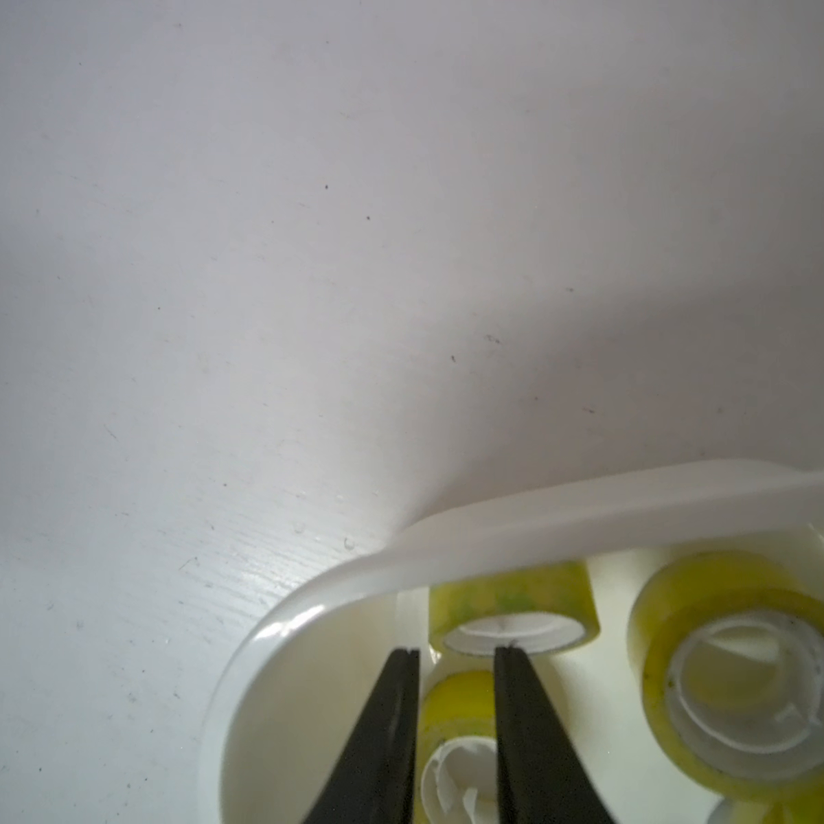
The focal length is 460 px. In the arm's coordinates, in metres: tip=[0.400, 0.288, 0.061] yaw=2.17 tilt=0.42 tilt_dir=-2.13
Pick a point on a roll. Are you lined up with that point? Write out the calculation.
Roll: at (456, 719)
Going straight down, the gripper lands at: (481, 569)
Offset right in the picture ≈ -0.005 m
Offset up in the picture ≈ -0.033 m
Picture right, in the arm's axes = (cos(yaw), sin(yaw)) = (cos(2.17), sin(2.17)) = (-0.564, 0.826)
Picture up, in the arm's axes = (-sin(yaw), cos(yaw)) = (-0.826, -0.564)
Move = offset right * picture right + offset up * picture up = -0.005 * (-0.564, 0.826) + (-0.033) * (-0.826, -0.564) = (0.030, 0.014) m
Target = tip + move = (0.400, 0.288) + (0.030, 0.014) = (0.430, 0.302) m
Length of the move = sqrt(0.030^2 + 0.014^2) = 0.033 m
Lined up (within 0.02 m)? 0.033 >= 0.02, so no
